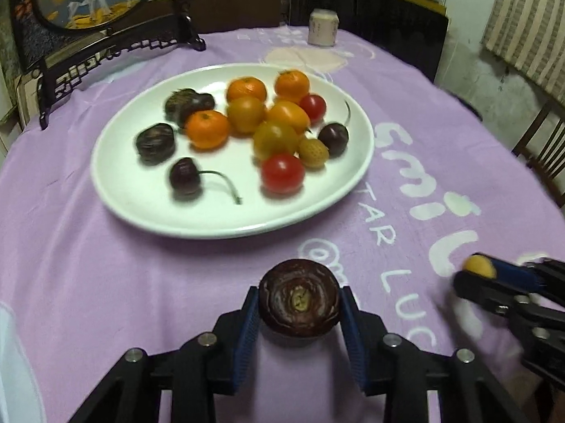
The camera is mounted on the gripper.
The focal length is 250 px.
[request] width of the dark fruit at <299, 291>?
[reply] 1.4 inches
